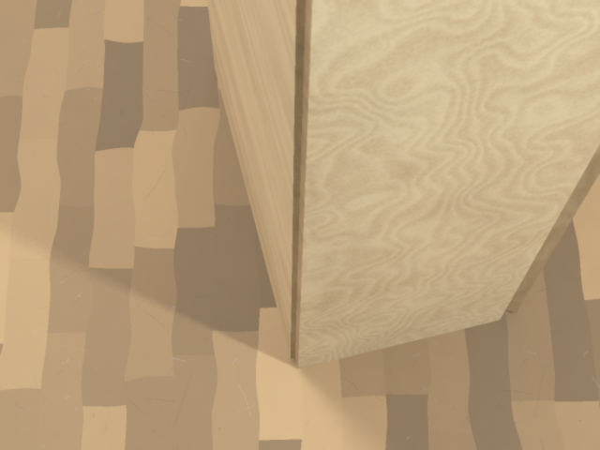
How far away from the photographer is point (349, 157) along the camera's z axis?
47.7 centimetres

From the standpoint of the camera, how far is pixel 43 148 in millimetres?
837

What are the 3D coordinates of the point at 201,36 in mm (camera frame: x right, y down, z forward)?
(-83, -159, 883)

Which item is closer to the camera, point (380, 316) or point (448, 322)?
point (380, 316)

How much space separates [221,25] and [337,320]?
8.36 inches

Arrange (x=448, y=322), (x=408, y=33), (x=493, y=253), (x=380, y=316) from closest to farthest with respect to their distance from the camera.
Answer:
(x=408, y=33) → (x=493, y=253) → (x=380, y=316) → (x=448, y=322)

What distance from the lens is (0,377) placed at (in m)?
0.760

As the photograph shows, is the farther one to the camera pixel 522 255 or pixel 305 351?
pixel 305 351

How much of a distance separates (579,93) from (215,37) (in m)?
0.375

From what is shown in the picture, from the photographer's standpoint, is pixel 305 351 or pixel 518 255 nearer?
pixel 518 255

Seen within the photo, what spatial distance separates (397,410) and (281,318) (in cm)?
10.6

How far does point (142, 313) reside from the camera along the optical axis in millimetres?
781

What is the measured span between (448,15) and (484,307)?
0.384 metres

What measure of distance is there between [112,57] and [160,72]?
0.143 feet

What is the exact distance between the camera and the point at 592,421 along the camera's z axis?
75.2 centimetres

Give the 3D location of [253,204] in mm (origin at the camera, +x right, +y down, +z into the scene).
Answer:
(-35, -15, 786)

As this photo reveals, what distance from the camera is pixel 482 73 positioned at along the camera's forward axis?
1.435 feet

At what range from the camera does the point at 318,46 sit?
388mm

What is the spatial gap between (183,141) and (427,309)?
253 millimetres

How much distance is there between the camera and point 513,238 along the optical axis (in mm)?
629

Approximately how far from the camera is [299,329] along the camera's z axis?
2.243ft

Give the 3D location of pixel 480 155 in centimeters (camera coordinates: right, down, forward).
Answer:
(8.8, -3.4, 51.0)

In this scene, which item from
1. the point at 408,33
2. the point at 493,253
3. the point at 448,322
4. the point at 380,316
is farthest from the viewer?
the point at 448,322
